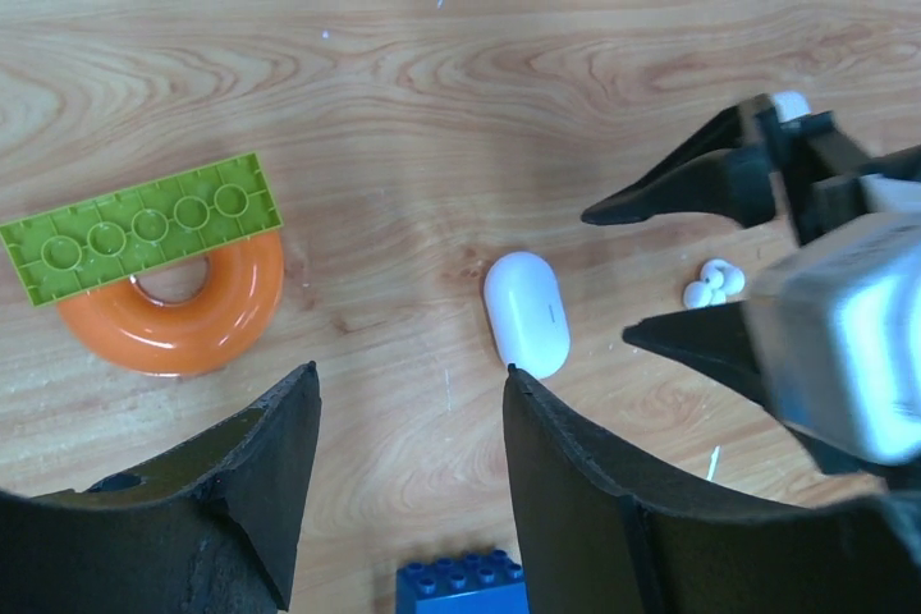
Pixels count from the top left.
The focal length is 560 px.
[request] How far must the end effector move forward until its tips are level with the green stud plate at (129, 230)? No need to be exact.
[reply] ~8 cm.
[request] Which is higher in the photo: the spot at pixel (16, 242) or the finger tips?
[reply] The spot at pixel (16, 242).
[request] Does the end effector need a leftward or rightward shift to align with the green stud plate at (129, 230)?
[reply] Left.
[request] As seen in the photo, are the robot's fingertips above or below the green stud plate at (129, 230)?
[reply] Below.
